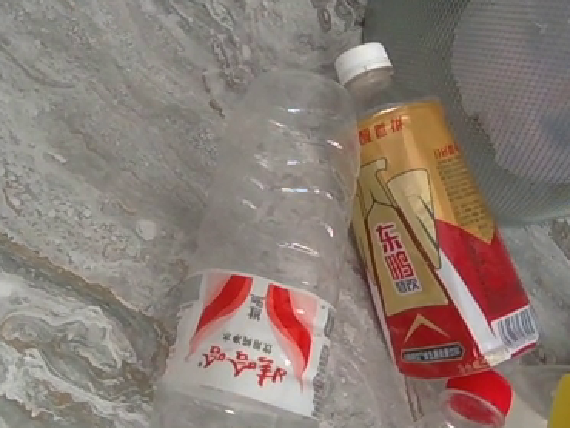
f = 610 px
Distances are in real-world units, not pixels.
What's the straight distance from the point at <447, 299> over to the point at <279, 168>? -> Roughly 10.8 cm
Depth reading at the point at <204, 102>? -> Roughly 32.6 cm
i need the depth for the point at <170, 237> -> Roughly 29.5 cm
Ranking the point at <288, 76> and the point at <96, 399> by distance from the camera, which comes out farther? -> The point at <288, 76>
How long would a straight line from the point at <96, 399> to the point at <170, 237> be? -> Roughly 8.1 cm
